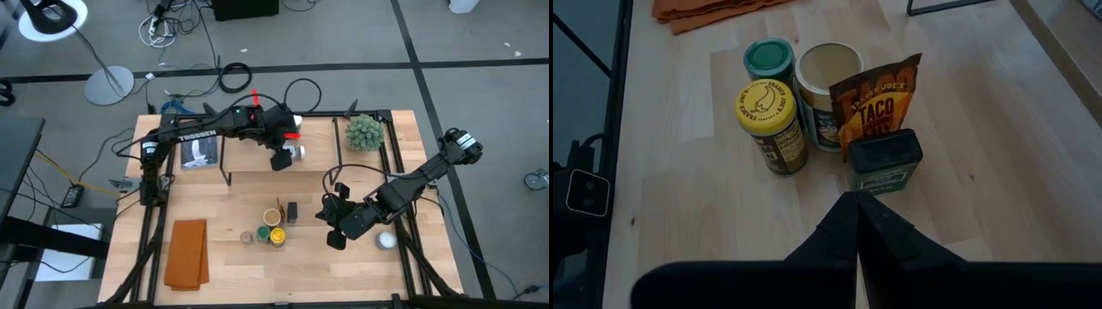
**Question:** How far does the camera sit from the spot at x=628, y=206?
**Answer:** I'd say 309 mm.

**Question:** How far away does the taco packet near x=878, y=99 sit from the point where this was shot?
**Answer:** Maybe 241 mm.

**Question:** How far away from the viewer does the dark green tin near x=887, y=162 sit?
**Answer:** I'd estimate 228 mm.

**Question:** Of the green-lidded jar near x=768, y=59 and the spot at x=687, y=123, is the latter farther from the camera?
**Answer:** Yes

**Question:** Tell me: the spot at x=775, y=209 or the yellow-lidded jar near x=768, y=116, which is nearer the camera?
**Answer:** Pretty sure it's the yellow-lidded jar near x=768, y=116.

**Question:** Straight-line distance, the dark green tin near x=887, y=162 to the yellow-lidded jar near x=768, y=116?
**Answer:** Roughly 102 mm.

**Question:** For the log: distance between the tan-lidded jar near x=830, y=72 and the green-lidded jar near x=768, y=59?
**Answer:** Roughly 57 mm in a straight line.

